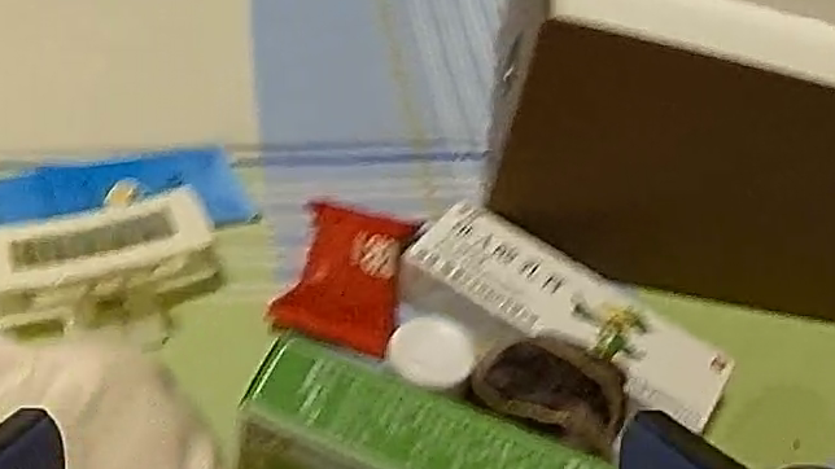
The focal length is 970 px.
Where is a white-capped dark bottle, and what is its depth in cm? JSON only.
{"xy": [429, 355], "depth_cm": 29.8}
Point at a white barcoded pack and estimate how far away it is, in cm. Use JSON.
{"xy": [99, 257], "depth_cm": 33.2}
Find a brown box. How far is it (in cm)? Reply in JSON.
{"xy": [822, 193], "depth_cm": 33.2}
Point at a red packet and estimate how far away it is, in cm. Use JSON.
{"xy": [352, 263], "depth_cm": 36.0}
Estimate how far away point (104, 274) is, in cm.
32.7
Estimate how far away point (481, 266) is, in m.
0.354
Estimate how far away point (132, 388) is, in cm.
26.5
